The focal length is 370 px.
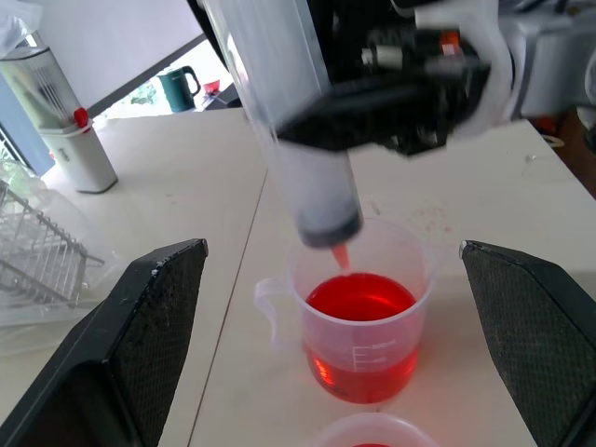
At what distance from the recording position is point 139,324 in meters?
0.063

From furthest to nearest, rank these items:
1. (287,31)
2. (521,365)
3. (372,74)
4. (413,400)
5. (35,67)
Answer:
(35,67) → (413,400) → (372,74) → (287,31) → (521,365)

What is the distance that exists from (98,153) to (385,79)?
1.564 ft

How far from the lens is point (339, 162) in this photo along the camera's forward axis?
172 millimetres

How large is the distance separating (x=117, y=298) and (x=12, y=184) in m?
0.297

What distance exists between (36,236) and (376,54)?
0.299 metres

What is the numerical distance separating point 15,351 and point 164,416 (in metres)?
0.360

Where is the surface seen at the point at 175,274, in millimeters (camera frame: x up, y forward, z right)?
(-11, 79, -26)

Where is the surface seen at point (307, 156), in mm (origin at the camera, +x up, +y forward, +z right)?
(30, 164, 4)

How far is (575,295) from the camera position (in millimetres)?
64

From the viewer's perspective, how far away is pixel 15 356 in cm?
33.0

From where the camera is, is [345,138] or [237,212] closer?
[345,138]

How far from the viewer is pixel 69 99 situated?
0.469 m

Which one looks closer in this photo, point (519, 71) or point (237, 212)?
point (519, 71)

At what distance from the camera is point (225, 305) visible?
0.347 m

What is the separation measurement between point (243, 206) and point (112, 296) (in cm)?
40.0

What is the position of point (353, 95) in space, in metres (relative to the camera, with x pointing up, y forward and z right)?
(0.053, 0.149, 0.022)

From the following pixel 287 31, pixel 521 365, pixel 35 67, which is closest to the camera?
pixel 521 365

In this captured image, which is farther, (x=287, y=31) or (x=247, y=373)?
(x=247, y=373)

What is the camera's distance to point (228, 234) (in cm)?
42.5

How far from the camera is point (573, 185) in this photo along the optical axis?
1.381ft

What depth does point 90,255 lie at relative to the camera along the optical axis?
1.212ft

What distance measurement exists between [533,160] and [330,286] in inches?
14.09
